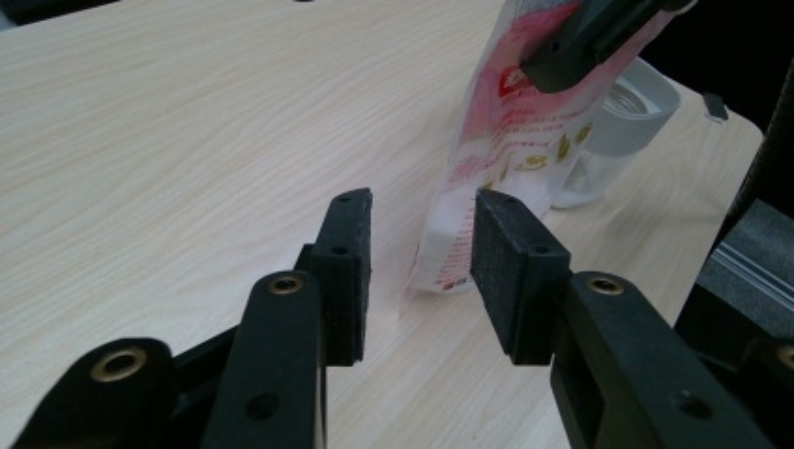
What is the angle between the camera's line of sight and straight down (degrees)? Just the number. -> 36
